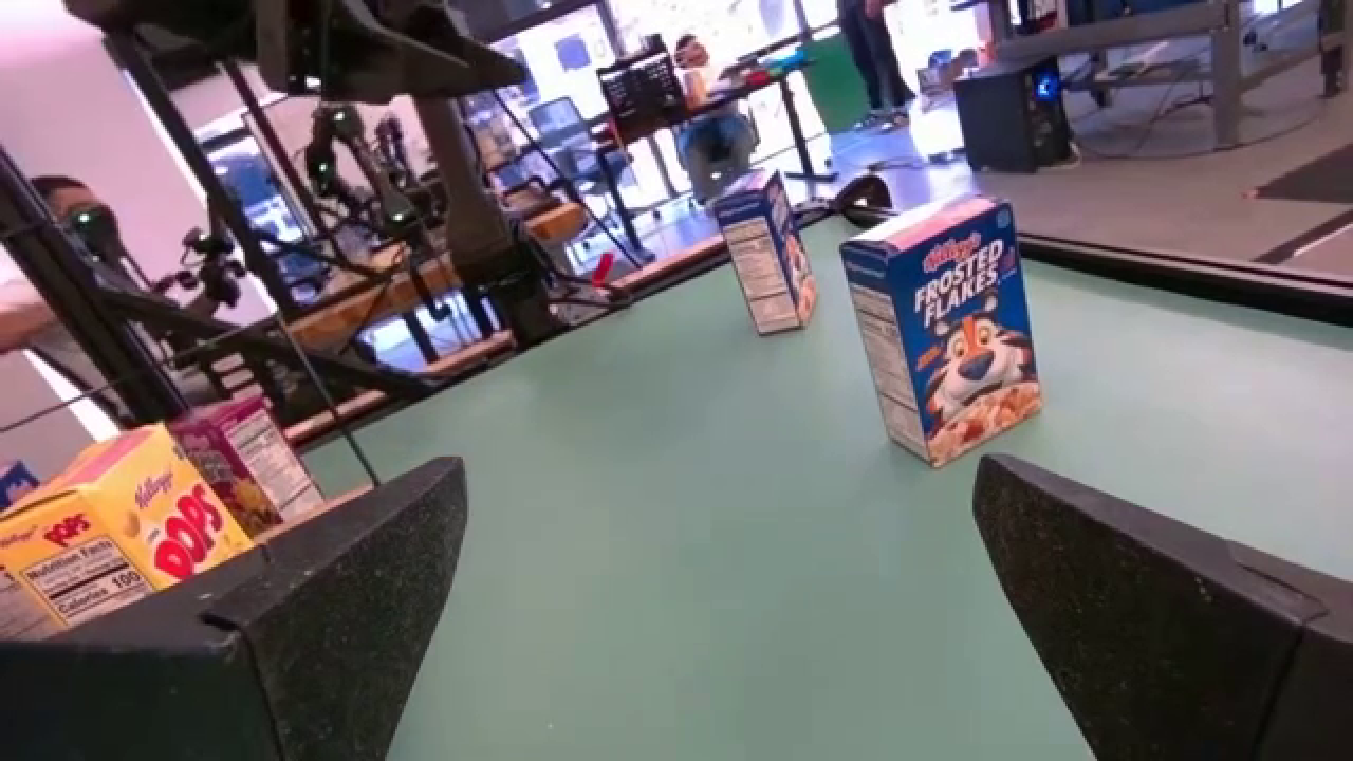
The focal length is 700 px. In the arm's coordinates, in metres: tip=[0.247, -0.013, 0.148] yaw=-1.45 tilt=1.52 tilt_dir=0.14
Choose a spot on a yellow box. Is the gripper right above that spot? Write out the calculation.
Yellow box: at (123, 527)
Where the gripper would land: below the picture
Offset right in the picture: about -0.265 m
Offset up in the picture: about 0.144 m
Picture right, in the arm's axes = (cos(yaw), sin(yaw)) = (cos(-1.45), sin(-1.45)) = (0.121, -0.993)
Picture up, in the arm's axes = (-sin(yaw), cos(yaw)) = (0.993, 0.121)
Move = offset right * picture right + offset up * picture up = -0.265 * (0.121, -0.993) + 0.144 * (0.993, 0.121) = (0.111, 0.281) m
New position = tip + move = (0.247, -0.013) + (0.111, 0.281) = (0.358, 0.268) m
Length of the move = sqrt(0.111^2 + 0.281^2) = 0.302 m
Lined up (within 0.02 m)? 0.302 >= 0.02, so no
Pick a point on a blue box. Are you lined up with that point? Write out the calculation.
Blue box: at (933, 265)
Where the gripper would land: below the picture
Offset right in the picture: about 0.098 m
Offset up in the picture: about 0.231 m
Picture right, in the arm's axes = (cos(yaw), sin(yaw)) = (cos(-1.45), sin(-1.45)) = (0.121, -0.993)
Picture up, in the arm's axes = (-sin(yaw), cos(yaw)) = (0.993, 0.121)
Move = offset right * picture right + offset up * picture up = 0.098 * (0.121, -0.993) + 0.231 * (0.993, 0.121) = (0.241, -0.069) m
New position = tip + move = (0.247, -0.013) + (0.241, -0.069) = (0.488, -0.082) m
Length of the move = sqrt(0.241^2 + (-0.069)^2) = 0.251 m
Lined up (within 0.02 m)? 0.251 >= 0.02, so no
